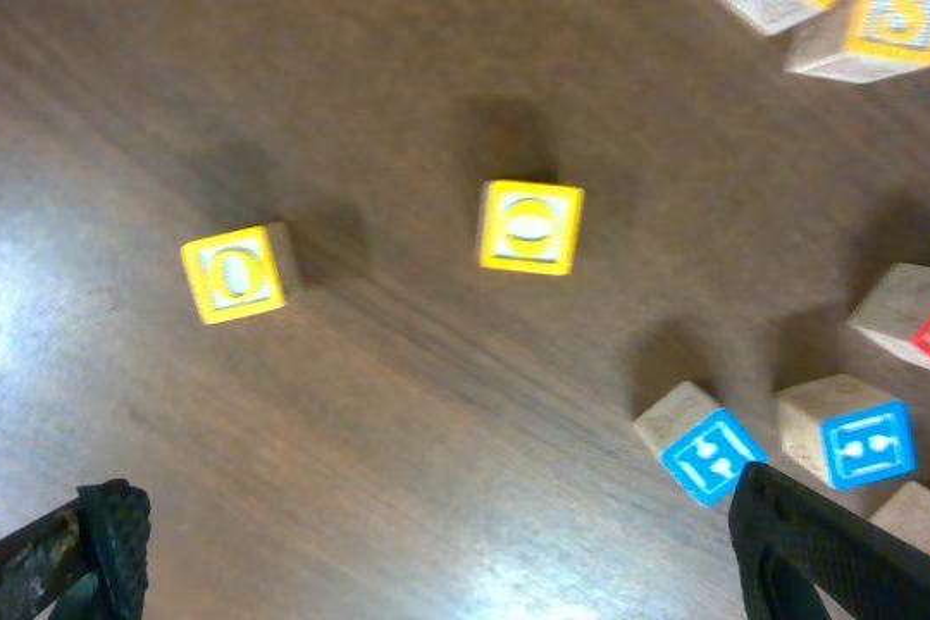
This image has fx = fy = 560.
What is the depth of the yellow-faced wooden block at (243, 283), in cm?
19.6
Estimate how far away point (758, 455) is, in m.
0.21
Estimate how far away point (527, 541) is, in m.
0.25
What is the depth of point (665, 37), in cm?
20.6
